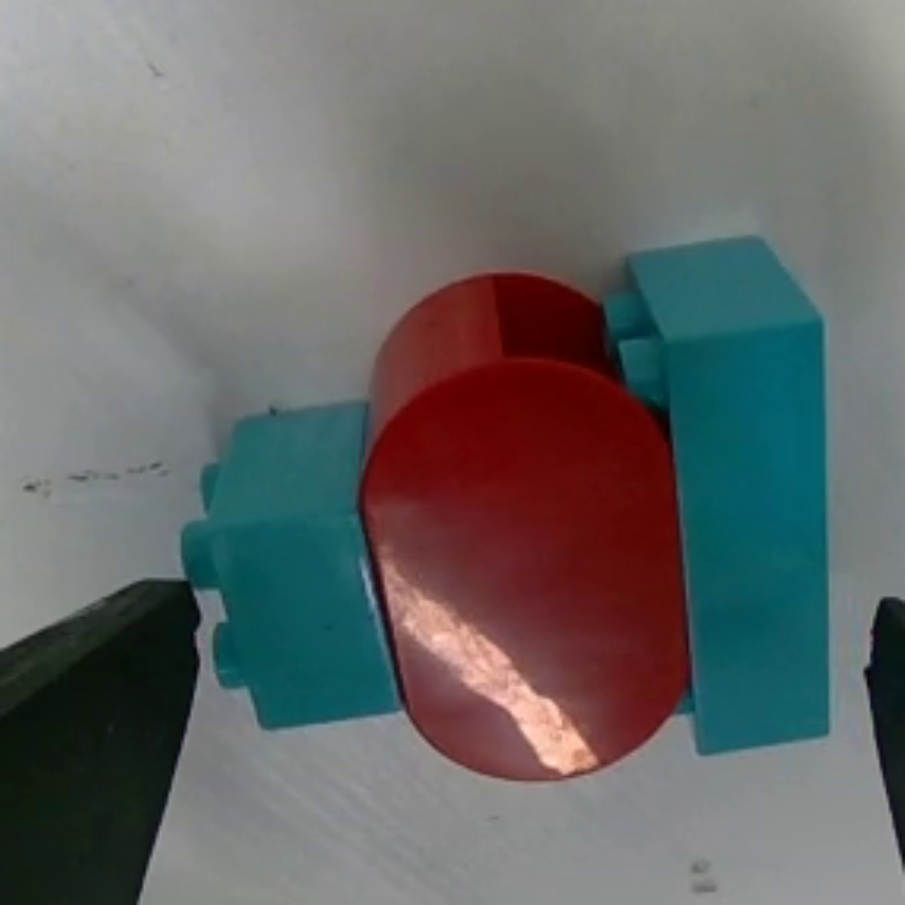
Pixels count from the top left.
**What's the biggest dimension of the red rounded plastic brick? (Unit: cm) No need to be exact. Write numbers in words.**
Seven centimetres.

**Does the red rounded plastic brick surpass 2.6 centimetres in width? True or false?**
True.

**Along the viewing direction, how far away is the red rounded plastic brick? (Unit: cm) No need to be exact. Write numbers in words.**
Fifteen centimetres.

